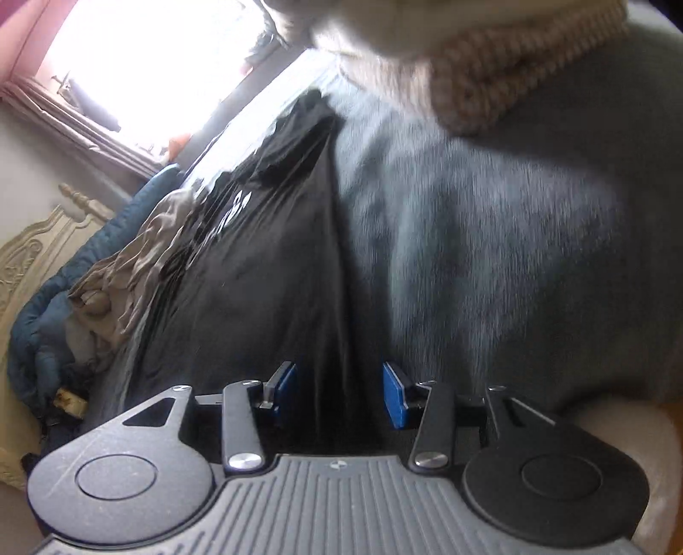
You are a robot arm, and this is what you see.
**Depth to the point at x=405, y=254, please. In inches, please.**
6.6

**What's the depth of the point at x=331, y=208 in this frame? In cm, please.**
23.4

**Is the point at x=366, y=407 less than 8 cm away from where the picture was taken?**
No

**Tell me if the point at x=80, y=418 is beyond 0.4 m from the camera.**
Yes

